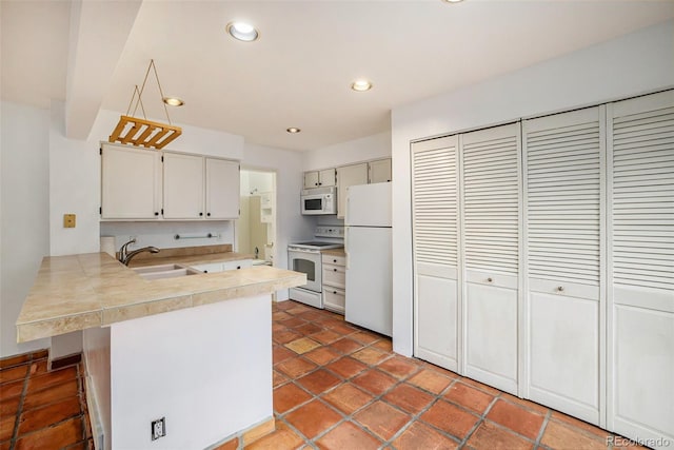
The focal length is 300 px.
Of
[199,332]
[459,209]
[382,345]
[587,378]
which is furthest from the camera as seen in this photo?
[382,345]

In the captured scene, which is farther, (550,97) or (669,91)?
(550,97)

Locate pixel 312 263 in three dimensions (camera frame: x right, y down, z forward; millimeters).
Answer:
(-356, 560, 4375)

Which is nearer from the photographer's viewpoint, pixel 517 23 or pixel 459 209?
pixel 517 23

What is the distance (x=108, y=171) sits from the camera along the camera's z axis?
118 inches

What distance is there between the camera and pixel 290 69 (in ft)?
7.04

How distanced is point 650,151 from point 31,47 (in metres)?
3.76

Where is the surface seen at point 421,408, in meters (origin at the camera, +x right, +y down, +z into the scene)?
(0.58, 1.25, 2.07)

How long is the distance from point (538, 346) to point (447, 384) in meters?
0.72

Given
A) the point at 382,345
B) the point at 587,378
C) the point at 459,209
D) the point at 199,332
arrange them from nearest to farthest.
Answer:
the point at 199,332
the point at 587,378
the point at 459,209
the point at 382,345

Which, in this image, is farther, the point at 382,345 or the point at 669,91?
the point at 382,345

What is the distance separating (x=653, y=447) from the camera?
1.70 meters

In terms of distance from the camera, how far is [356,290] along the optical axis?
354cm

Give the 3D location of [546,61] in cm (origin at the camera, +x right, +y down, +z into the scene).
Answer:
(140, -109, 203)

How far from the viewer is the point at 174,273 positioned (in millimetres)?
3006

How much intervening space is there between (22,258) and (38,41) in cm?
204

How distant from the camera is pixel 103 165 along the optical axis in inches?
116

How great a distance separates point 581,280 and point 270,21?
243cm

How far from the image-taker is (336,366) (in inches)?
105

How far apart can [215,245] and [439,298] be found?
113 inches

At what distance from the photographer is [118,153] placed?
304 centimetres

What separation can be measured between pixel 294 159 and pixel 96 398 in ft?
12.4

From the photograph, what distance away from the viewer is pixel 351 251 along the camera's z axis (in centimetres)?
356
